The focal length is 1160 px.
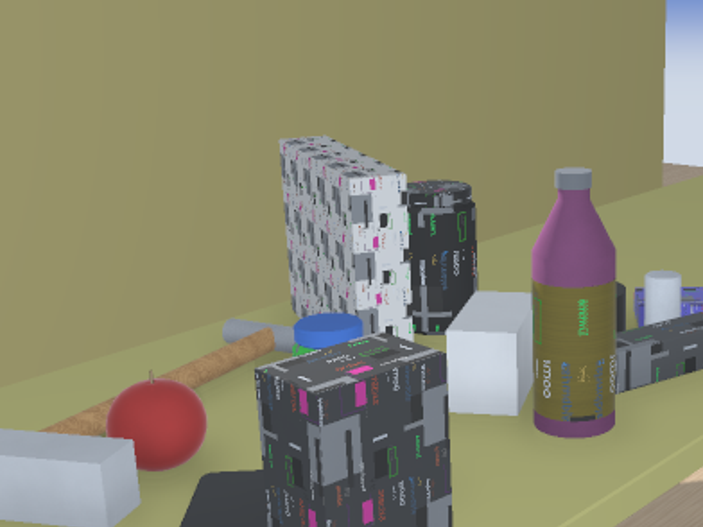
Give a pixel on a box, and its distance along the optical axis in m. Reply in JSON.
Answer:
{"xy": [355, 474], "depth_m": 0.682}

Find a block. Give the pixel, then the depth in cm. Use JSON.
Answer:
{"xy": [490, 354], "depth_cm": 99.0}

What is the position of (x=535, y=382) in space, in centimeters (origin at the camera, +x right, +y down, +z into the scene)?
(15.4, 10.0, 95.9)

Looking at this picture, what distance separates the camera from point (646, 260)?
4.840 ft

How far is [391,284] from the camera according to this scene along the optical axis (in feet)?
3.552

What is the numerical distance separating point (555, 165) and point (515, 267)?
46.8 centimetres

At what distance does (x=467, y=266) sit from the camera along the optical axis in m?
1.215

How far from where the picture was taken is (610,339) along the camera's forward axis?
932 mm

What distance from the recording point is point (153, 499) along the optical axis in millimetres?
892

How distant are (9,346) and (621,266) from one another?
72.7 cm

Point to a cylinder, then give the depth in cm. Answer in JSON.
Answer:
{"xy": [662, 296], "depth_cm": 113.8}

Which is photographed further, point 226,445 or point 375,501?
point 226,445

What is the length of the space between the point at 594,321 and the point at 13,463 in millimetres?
447

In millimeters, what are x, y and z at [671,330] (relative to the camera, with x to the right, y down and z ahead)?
(303, 63, 1071)

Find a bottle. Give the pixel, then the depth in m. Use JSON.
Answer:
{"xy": [574, 314], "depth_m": 0.914}

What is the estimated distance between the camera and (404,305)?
1.091 metres

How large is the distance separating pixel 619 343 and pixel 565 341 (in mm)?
145

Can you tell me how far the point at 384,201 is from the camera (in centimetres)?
106.2

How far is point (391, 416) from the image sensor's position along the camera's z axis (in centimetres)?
69.2
